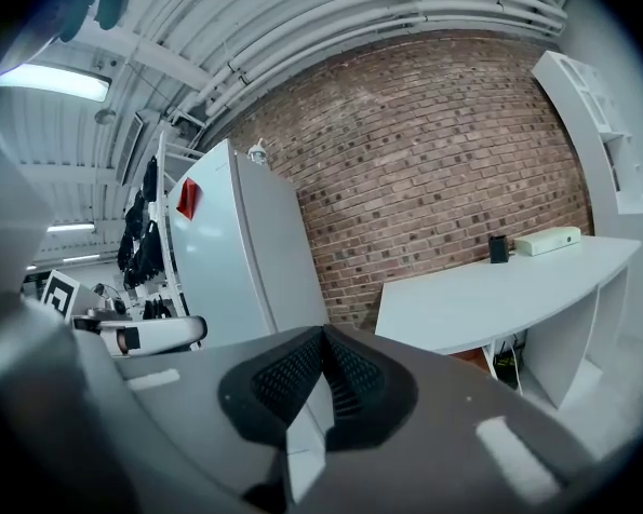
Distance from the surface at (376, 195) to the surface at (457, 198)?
47.9 centimetres.

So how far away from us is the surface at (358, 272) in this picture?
101.2 centimetres.

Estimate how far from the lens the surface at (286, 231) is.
80.7 centimetres.

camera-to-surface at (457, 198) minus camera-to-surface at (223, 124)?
-57.5 centimetres.

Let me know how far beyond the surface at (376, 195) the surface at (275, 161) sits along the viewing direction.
22.3 centimetres.

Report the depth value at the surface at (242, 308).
53.8 centimetres.

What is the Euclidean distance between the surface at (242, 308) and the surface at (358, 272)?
70.2 centimetres.

